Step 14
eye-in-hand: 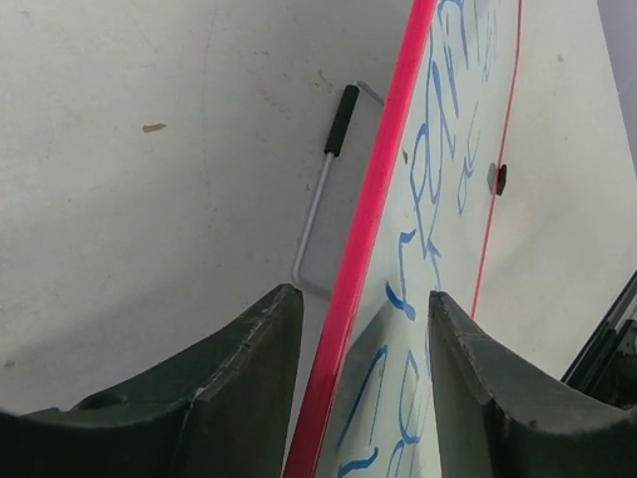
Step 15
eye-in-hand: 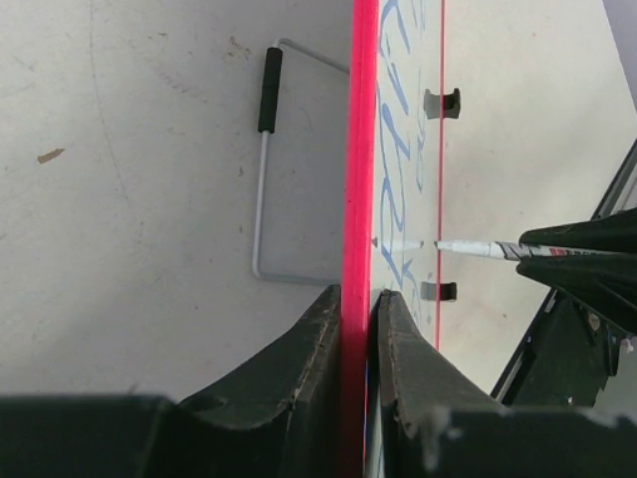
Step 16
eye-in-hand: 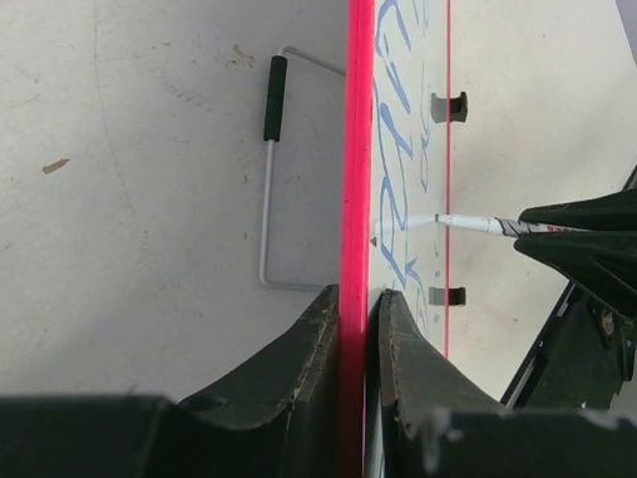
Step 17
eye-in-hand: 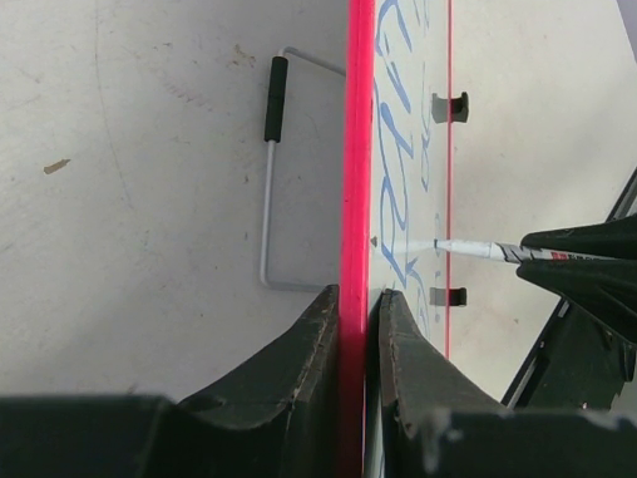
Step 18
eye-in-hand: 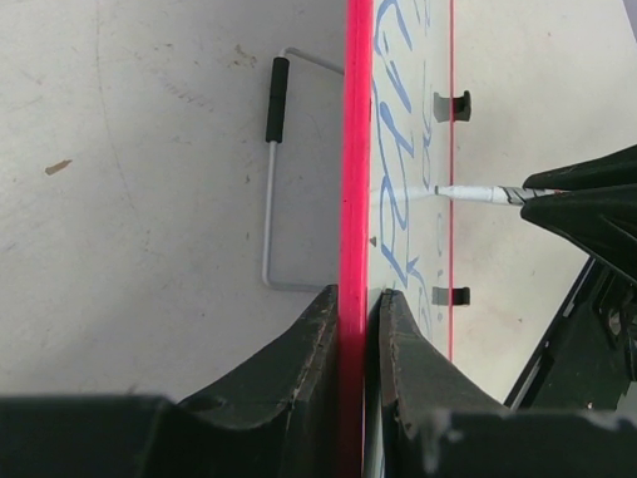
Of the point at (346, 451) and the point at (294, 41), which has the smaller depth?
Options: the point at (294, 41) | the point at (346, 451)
the point at (346, 451)
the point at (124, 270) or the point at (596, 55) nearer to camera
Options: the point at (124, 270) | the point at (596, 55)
the point at (124, 270)
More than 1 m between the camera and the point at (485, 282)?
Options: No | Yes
No
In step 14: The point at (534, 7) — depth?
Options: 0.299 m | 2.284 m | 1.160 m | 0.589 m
0.589 m
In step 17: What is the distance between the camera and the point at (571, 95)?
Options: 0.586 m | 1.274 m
0.586 m
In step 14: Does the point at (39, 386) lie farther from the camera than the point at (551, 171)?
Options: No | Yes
No
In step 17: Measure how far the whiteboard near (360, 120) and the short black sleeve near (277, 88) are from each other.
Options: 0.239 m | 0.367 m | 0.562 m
0.239 m
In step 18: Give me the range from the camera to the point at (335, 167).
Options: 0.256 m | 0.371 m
0.371 m
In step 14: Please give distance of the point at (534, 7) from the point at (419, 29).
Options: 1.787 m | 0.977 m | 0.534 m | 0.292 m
0.534 m
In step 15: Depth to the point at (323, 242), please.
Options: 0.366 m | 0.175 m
0.366 m
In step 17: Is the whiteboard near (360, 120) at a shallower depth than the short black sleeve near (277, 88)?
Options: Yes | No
Yes
